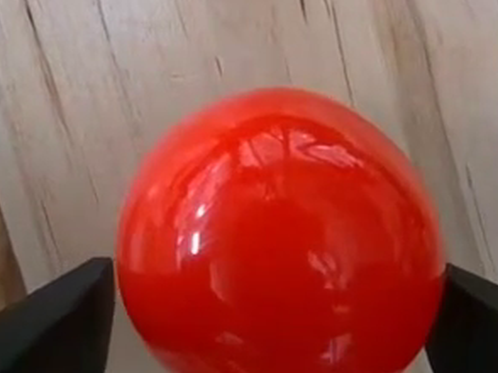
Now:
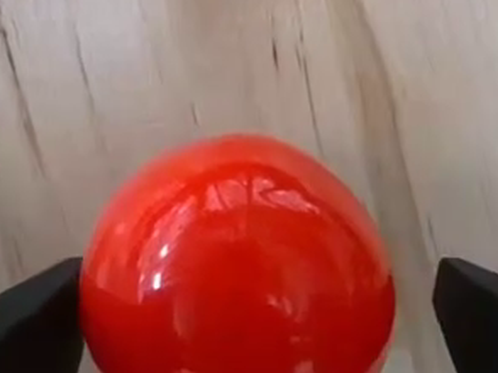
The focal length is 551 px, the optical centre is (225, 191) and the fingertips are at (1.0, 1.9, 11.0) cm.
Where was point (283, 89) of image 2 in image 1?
[311, 37]
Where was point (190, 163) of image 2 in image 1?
[223, 119]
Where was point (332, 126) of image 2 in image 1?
[364, 75]
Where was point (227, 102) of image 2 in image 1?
[253, 53]
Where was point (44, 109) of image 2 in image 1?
[67, 67]
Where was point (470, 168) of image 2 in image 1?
out of view
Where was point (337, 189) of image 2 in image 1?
[381, 141]
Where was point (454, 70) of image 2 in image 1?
[493, 12]
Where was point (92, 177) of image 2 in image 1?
[117, 134]
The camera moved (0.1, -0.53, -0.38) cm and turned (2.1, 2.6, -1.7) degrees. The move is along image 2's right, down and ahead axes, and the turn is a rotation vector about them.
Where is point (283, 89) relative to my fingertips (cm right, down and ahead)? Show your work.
Match in image 1: (311, 37)
Lens distortion: small
Corrected for the turn = (311, 37) rotated by (-2.1, -2.6, 1.7) degrees = (289, 62)
Disparity in y = 62 − 89 = -27 px
Pixels from centre = 62 − 191 = -129 px
Depth = (focal length × move down − pixels from centre × move ahead) ÷ disparity = (551 × (-0.53) − (-129) × (-0.38)) ÷ (-27) = (-292.03 − 49.02) ÷ (-27) = -341.05 ÷ (-27) = 12.6 cm
Right of the camera = (x − centre x) × depth ÷ focal length = (283 − 225) × 12.6 ÷ 551 = 1.3 cm
Down from the camera = (y − centre y) × depth ÷ focal length = (89 − 191) × 12.6 ÷ 551 = -2.3 cm
From the fingertips = (right, down, depth) − fingertips = (1.3, -2.3, 12.6) − (1.0, 1.9, 11.0) = (0.3, -4.2, 1.6) cm
Would closing now pinch that exact spot? no
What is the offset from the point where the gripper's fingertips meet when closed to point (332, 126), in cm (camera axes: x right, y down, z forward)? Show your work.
Match in image 1: (364, 75)
Lens distortion: small
Corrected for the turn = (364, 75) rotated by (-2.1, -2.6, 1.7) degrees = (340, 101)
Disparity in y = 101 − 126 = -25 px
Pixels from centre = 101 − 191 = -90 px
Depth = (focal length × move down − pixels from centre × move ahead) ÷ disparity = (551 × (-0.53) − (-90) × (-0.38)) ÷ (-25) = (-292.03 − 34.2) ÷ (-25) = -326.23 ÷ (-25) = 13.0 cm
Right of the camera = (x − centre x) × depth ÷ focal length = (332 − 225) × 13.0 ÷ 551 = 2.5 cm
Down from the camera = (y − centre y) × depth ÷ focal length = (126 − 191) × 13.0 ÷ 551 = -1.5 cm
From the fingertips = (right, down, depth) − fingertips = (2.5, -1.5, 13.0) − (1.0, 1.9, 11.0) = (1.5, -3.4, 2.0) cm
Would closing now pinch that exact spot? no
